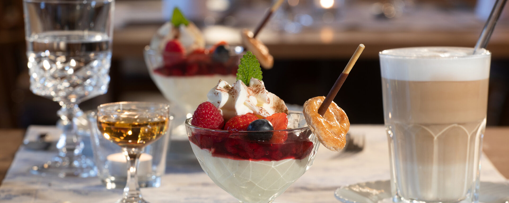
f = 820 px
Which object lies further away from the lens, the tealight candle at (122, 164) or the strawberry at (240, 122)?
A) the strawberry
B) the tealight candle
B)
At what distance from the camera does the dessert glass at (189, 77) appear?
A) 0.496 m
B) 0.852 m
B)
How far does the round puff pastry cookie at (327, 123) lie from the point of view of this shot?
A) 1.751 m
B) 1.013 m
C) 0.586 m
C)
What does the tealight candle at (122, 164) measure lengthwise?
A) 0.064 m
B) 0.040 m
B)
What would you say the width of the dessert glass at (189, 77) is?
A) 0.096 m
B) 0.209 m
A)
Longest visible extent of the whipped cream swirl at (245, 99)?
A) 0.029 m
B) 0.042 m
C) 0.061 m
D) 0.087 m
C)
